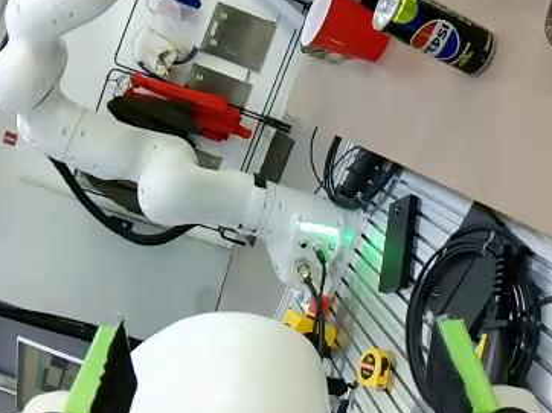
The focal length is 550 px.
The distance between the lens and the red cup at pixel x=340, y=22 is 75.4 cm.
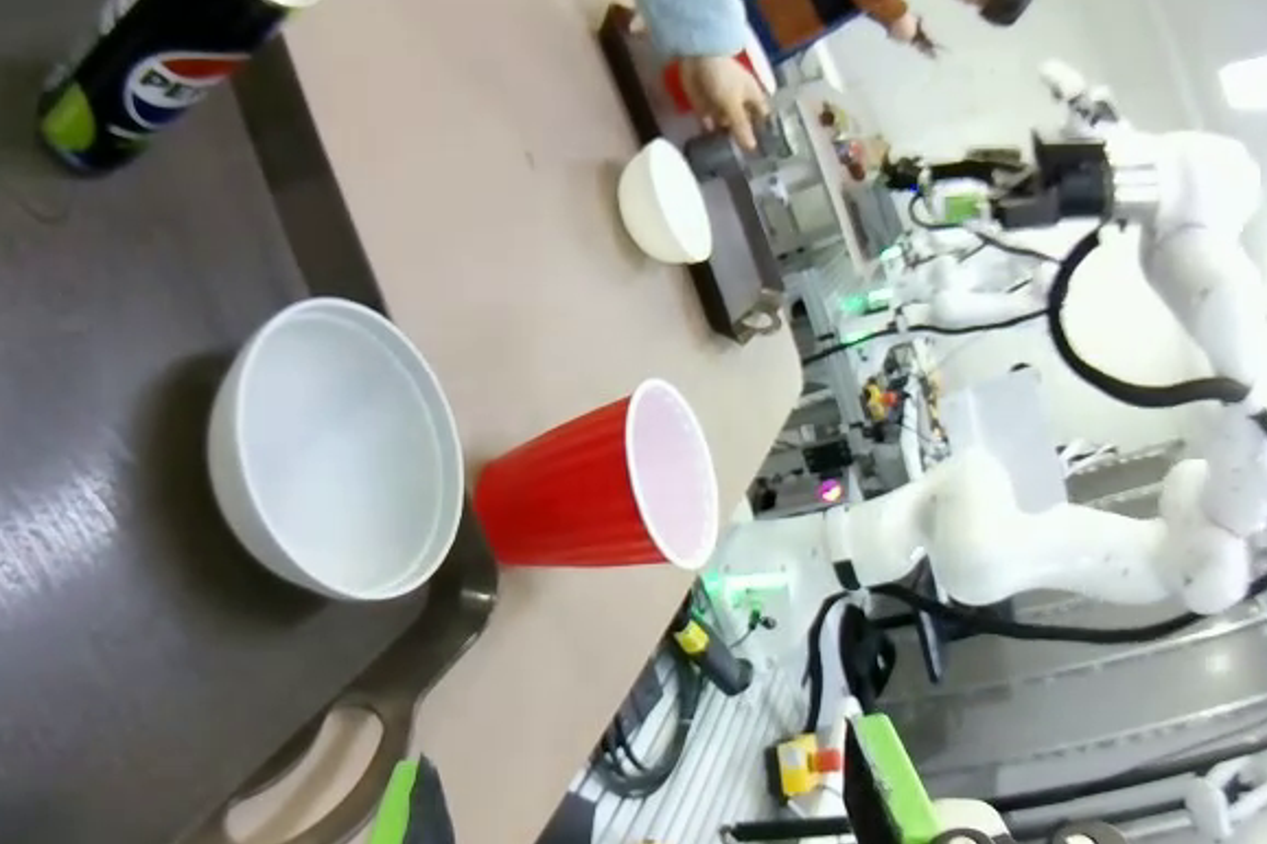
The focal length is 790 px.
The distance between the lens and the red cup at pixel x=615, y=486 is 35.8 cm.
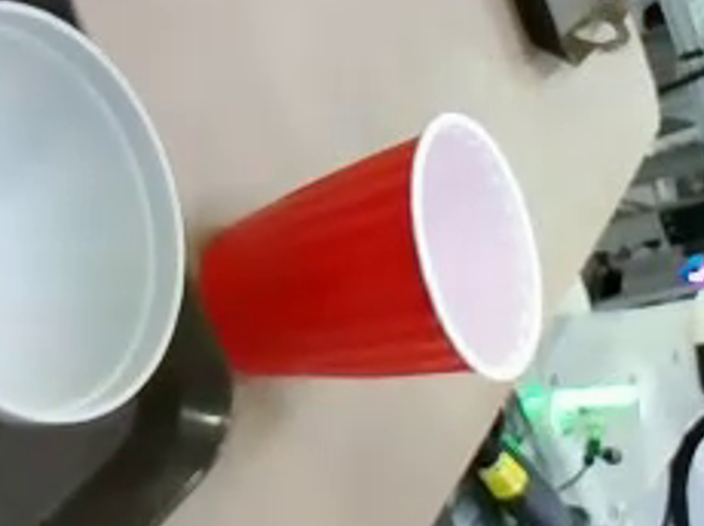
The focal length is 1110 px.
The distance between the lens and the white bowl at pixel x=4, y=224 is 30.7 cm.
